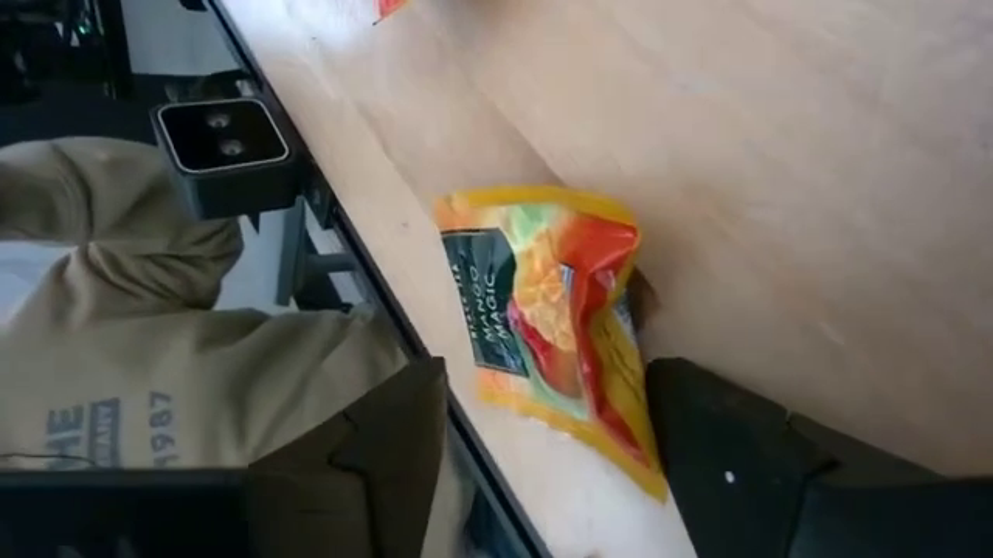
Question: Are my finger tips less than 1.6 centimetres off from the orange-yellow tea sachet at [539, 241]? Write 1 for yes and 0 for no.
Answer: 0

